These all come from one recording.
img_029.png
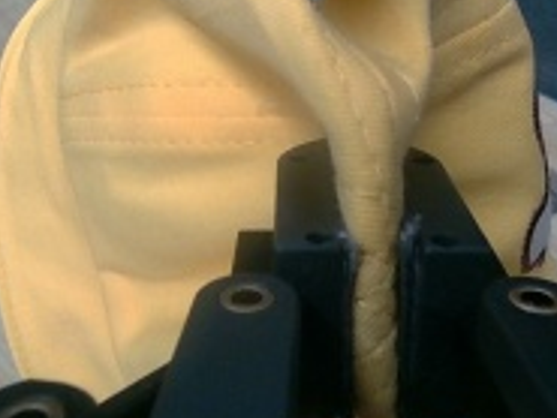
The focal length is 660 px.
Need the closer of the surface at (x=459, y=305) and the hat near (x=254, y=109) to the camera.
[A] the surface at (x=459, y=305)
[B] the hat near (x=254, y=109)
[A] the surface at (x=459, y=305)
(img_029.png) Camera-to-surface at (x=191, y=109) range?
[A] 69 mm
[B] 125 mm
[B] 125 mm
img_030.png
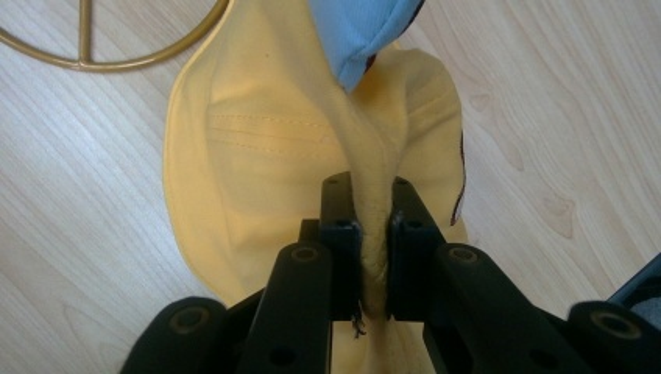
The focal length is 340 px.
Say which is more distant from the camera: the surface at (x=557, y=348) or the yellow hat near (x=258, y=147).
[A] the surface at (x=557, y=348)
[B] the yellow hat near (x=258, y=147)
[B] the yellow hat near (x=258, y=147)
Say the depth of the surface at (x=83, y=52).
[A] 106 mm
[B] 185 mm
[B] 185 mm
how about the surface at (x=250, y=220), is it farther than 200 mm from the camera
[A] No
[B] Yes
[A] No
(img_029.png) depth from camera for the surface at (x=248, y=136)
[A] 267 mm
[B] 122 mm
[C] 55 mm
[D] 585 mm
[B] 122 mm
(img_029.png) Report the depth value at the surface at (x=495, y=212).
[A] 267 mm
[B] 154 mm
[B] 154 mm
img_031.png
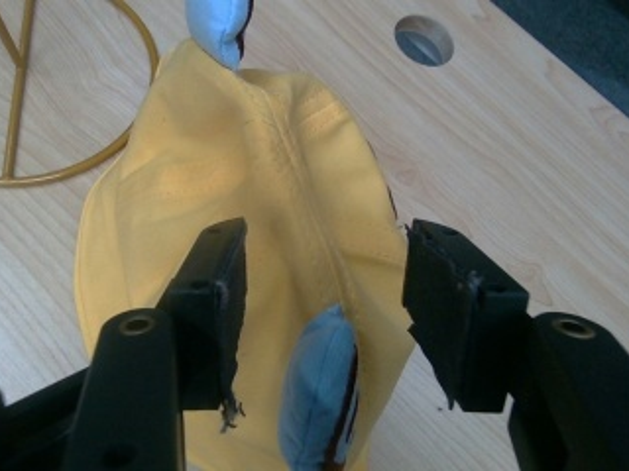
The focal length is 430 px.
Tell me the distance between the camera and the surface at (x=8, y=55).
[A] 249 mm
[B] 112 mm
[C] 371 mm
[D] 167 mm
[A] 249 mm
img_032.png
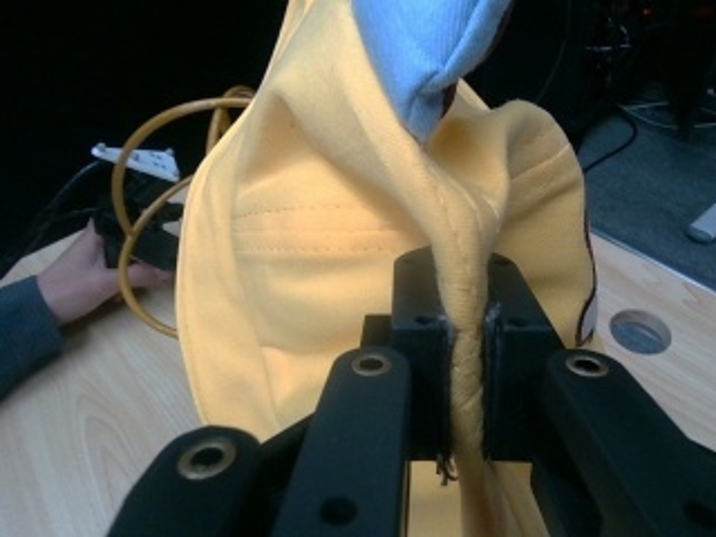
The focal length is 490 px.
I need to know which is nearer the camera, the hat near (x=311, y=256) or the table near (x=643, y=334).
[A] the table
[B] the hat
[B] the hat
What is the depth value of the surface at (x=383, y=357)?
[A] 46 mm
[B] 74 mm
[B] 74 mm
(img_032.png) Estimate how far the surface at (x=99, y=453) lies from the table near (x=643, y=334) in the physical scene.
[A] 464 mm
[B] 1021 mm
[A] 464 mm
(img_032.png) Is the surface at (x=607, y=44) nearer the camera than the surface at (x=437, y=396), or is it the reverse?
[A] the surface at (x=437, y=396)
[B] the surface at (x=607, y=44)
[A] the surface at (x=437, y=396)
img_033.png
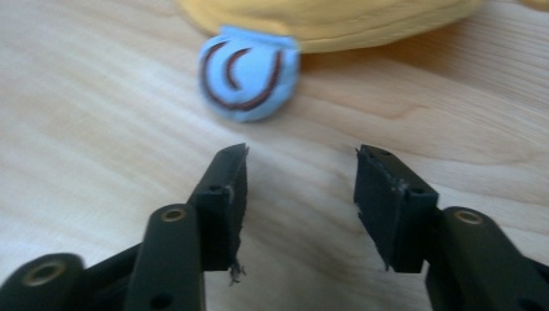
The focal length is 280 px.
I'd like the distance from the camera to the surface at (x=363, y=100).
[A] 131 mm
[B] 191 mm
[A] 131 mm
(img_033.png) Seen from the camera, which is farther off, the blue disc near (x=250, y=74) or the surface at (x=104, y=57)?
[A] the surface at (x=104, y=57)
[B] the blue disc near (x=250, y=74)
[A] the surface at (x=104, y=57)
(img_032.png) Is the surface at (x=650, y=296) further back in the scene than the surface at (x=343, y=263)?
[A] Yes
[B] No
[A] Yes
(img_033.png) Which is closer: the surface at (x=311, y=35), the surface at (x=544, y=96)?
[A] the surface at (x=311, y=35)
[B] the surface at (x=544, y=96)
[A] the surface at (x=311, y=35)
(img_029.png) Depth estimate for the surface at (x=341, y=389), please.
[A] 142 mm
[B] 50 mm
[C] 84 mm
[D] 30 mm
[C] 84 mm
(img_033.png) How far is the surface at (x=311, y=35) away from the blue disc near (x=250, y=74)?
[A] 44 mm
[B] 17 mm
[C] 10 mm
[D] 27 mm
[D] 27 mm
